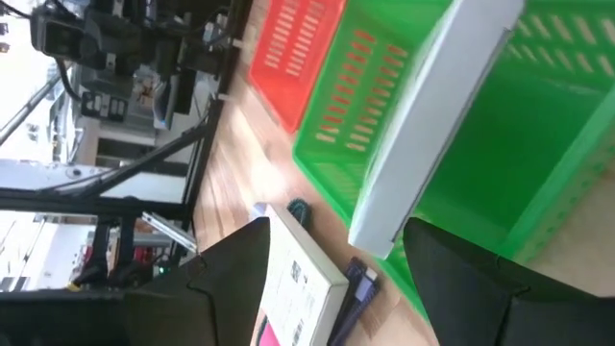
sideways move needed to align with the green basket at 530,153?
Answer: It's 9.0 centimeters right.
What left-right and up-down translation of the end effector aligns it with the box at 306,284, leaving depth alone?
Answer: 1.3 centimeters left and 9.4 centimeters down, then it's aligned.
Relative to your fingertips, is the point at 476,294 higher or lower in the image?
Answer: The point at 476,294 is lower in the image.
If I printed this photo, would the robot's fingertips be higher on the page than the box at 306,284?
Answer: Yes.
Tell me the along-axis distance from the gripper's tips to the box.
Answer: Approx. 8.3 centimeters.
